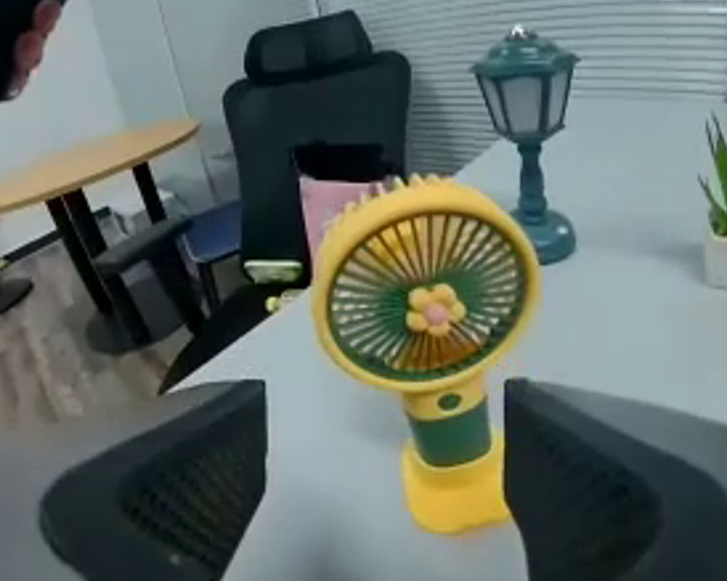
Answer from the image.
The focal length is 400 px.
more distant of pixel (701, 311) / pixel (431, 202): pixel (701, 311)
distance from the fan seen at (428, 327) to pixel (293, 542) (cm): 13.5
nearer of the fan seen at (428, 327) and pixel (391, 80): fan seen at (428, 327)
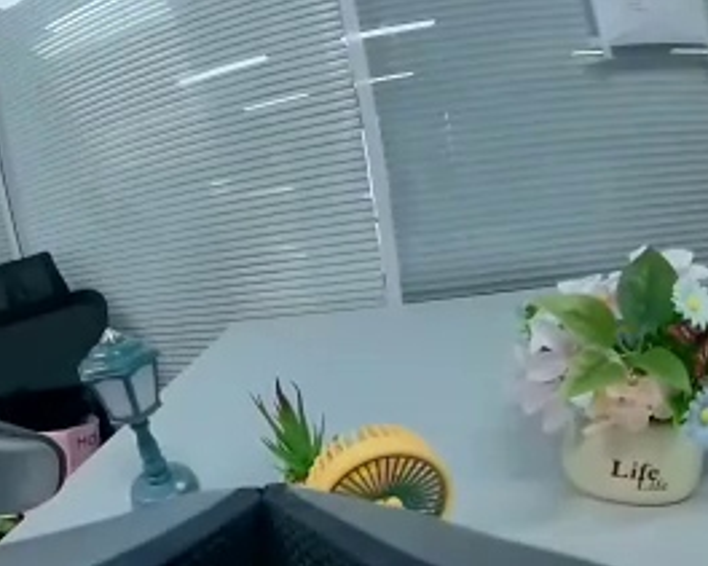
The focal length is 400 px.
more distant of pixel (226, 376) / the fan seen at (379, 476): pixel (226, 376)
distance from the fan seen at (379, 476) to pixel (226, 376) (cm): 51.0
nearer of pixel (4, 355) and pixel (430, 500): pixel (430, 500)
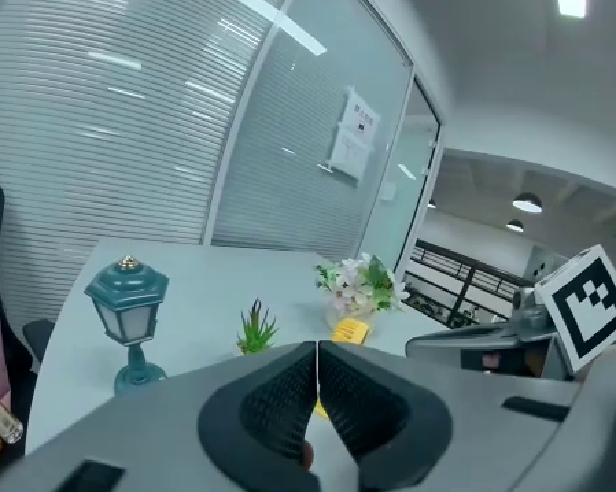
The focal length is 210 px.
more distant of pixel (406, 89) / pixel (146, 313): pixel (406, 89)
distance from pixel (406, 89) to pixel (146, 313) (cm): 194.1
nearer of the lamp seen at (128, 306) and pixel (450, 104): lamp seen at (128, 306)
